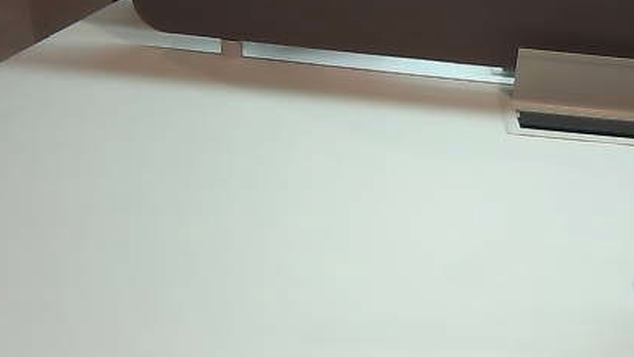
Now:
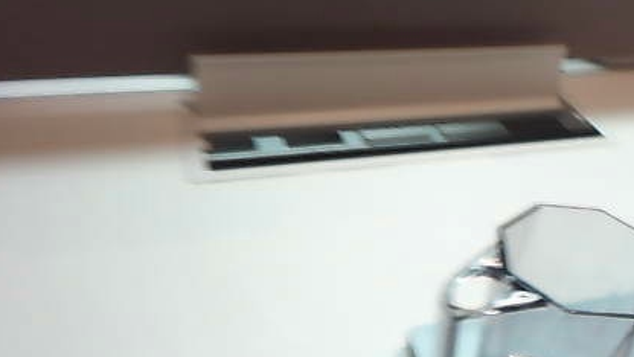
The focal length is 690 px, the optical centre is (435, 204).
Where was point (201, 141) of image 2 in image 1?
[516, 113]
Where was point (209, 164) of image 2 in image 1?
[522, 125]
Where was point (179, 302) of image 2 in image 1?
[499, 193]
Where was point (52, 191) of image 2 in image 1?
[410, 123]
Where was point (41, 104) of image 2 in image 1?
[402, 78]
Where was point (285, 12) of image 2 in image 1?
[597, 24]
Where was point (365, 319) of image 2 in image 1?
out of view
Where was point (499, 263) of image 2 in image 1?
out of view
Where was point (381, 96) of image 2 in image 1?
out of view
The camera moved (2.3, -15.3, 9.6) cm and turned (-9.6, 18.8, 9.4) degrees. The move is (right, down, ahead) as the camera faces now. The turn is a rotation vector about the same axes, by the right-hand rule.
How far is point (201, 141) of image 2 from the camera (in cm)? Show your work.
Same point in image 1: (516, 113)
Lens distortion: small
Corrected for the turn = (516, 113) rotated by (9.6, -18.8, -9.4) degrees = (259, -6)
Disparity in y = -6 − 141 = -147 px
Pixels from centre = -6 − 204 = -210 px
Depth = (focal length × move down − pixels from centre × move ahead) ÷ disparity = (690 × (-15.3) − (-210) × 9.6) ÷ (-147) = (-10557 − (-2016)) ÷ (-147) = -8541 ÷ (-147) = 58.1 cm
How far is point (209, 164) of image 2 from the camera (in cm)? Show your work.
Same point in image 1: (522, 125)
Lens distortion: small
Corrected for the turn = (522, 125) rotated by (9.6, -18.8, -9.4) degrees = (268, 7)
Disparity in y = 7 − 164 = -157 px
Pixels from centre = 7 − 204 = -197 px
Depth = (focal length × move down − pixels from centre × move ahead) ÷ disparity = (690 × (-15.3) − (-197) × 9.6) ÷ (-157) = (-10557 − (-1891.2)) ÷ (-157) = -8665.8 ÷ (-157) = 55.2 cm
